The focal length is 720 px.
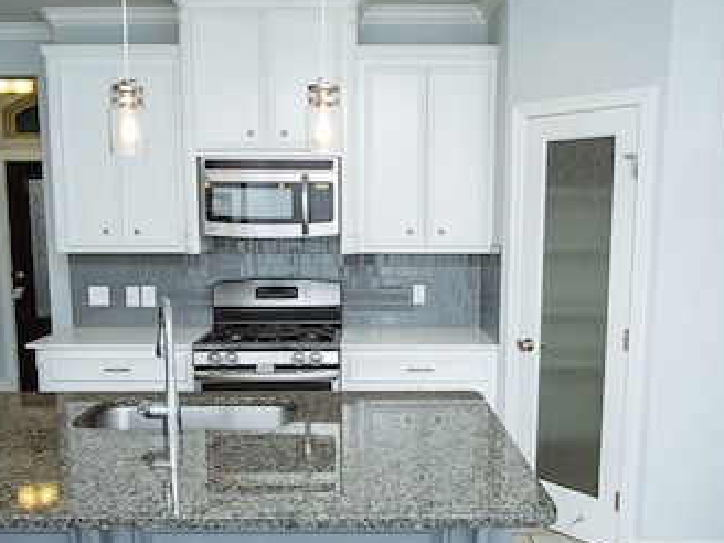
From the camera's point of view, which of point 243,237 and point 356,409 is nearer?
point 356,409

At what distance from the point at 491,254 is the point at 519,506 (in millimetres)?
2619

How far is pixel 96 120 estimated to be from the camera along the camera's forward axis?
391 cm

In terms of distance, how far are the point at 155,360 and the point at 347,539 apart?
2299 mm

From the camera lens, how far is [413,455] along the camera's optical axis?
1.82 m

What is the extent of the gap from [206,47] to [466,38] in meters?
1.47

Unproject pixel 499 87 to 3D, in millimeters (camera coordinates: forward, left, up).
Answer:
(3789, -715, 946)

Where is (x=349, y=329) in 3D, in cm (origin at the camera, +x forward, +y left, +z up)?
(421, 7, -35)

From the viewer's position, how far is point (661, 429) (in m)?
3.05

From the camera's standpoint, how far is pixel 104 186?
3951 mm

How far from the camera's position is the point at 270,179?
381 centimetres

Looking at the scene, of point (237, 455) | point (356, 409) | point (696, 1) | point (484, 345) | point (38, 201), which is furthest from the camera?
point (38, 201)

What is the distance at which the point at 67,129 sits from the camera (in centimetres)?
391

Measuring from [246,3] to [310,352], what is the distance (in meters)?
1.79

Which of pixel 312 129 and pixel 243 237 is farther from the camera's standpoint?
pixel 243 237

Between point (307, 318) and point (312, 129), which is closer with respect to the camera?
point (312, 129)

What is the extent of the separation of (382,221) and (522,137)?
886 millimetres

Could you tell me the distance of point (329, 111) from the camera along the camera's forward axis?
204cm

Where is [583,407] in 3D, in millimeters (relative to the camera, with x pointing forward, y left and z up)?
(3325, -1039, -640)

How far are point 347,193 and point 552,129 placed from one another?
1126mm

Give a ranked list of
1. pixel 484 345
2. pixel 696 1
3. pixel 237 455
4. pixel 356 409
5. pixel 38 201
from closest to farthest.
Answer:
pixel 237 455 → pixel 356 409 → pixel 696 1 → pixel 484 345 → pixel 38 201

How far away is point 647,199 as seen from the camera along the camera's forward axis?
9.93 feet

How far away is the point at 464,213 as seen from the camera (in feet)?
13.0
